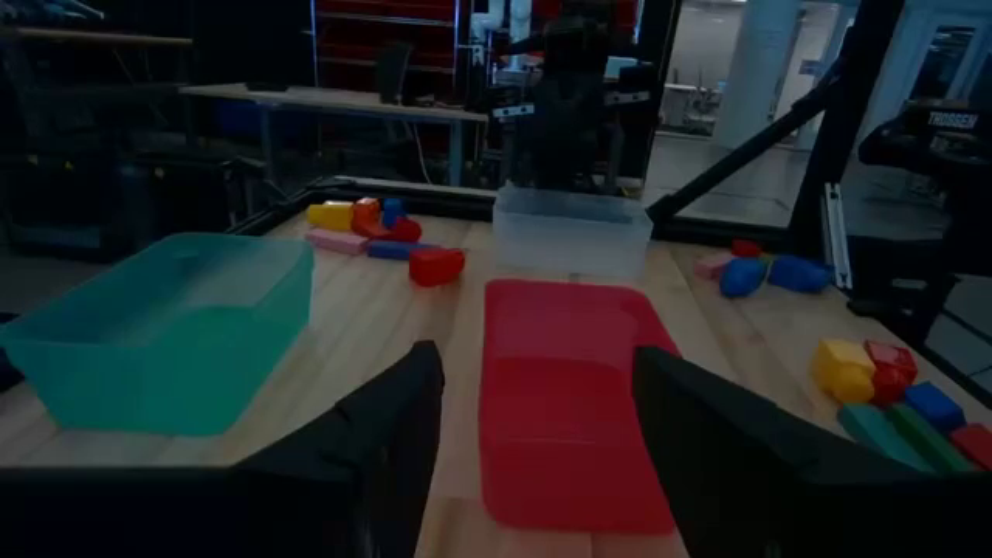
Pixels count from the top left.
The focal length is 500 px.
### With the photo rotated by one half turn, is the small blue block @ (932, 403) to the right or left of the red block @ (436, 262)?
Left

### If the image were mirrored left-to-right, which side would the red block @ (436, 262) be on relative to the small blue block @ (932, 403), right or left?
Right

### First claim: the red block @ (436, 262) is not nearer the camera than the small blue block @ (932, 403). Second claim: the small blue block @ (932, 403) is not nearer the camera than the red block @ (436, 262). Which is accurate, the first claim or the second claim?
The first claim

